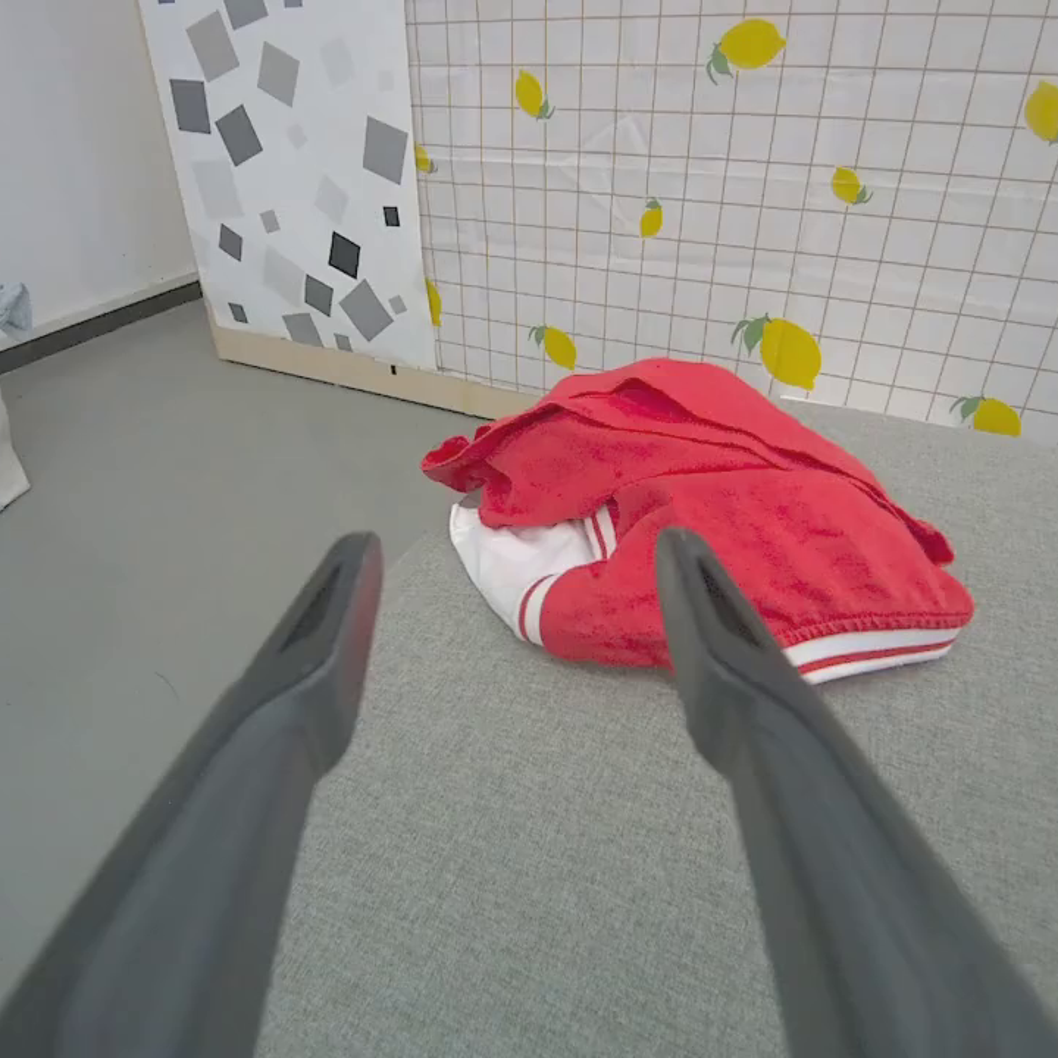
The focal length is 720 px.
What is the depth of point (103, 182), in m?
1.650
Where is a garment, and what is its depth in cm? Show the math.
Pixel: (651, 450)
Opposite edges: (481, 499), (942, 537)
Span in pixels = sqrt((942 - 481)^2 + (537 - 499)^2) = 463 px
Actual span ≈ 21.7 cm
Depth = focal length * actual span / span in pixels = 720 * 21.7 / 463 = 33.7 cm
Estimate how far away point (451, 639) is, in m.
0.324
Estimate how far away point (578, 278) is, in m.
1.077
